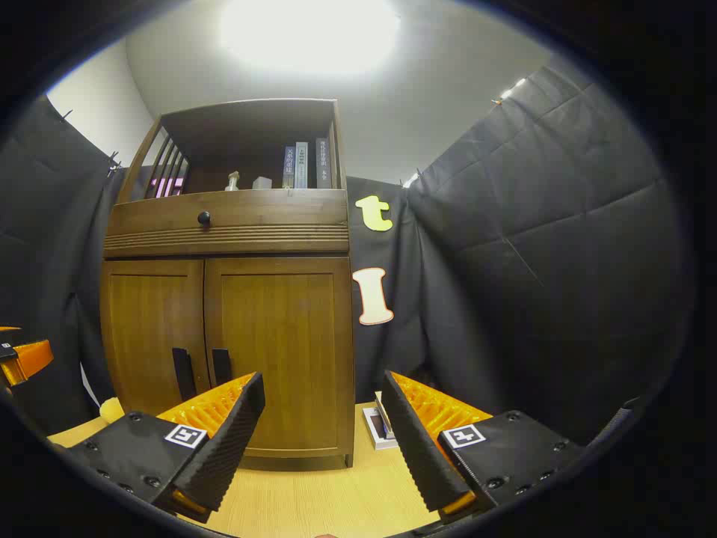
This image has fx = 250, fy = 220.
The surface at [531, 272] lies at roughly 635 mm from the camera.
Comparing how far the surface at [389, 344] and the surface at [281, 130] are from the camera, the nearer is the surface at [281, 130].
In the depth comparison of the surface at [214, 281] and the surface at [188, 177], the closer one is the surface at [214, 281].
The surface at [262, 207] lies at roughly 409 mm from the camera.
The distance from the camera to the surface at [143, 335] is 299 mm.
